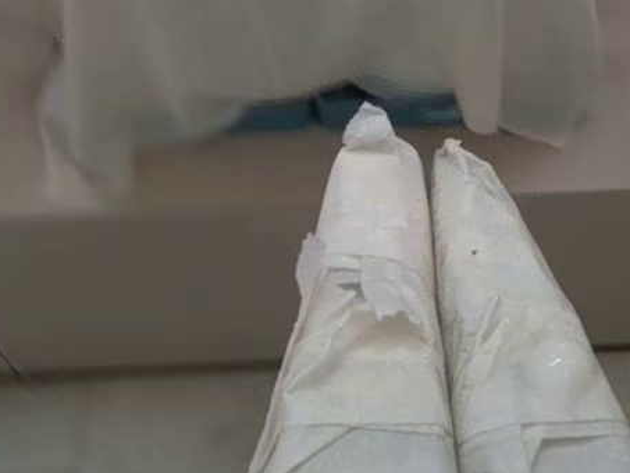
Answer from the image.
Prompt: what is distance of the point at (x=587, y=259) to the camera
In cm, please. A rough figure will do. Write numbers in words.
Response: ninety-nine centimetres

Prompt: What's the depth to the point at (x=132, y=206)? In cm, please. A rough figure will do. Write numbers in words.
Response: eighty-nine centimetres

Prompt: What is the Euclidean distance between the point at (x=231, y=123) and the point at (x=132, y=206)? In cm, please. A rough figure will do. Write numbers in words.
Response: thirteen centimetres

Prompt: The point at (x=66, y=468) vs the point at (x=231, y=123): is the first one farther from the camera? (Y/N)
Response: Y

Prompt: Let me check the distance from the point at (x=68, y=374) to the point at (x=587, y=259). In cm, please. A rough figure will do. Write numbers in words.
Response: seventy centimetres

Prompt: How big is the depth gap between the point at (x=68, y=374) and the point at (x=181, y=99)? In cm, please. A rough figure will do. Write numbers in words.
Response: thirty-eight centimetres

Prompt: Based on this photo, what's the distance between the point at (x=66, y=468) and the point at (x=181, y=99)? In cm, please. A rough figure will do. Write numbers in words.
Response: fifty-seven centimetres

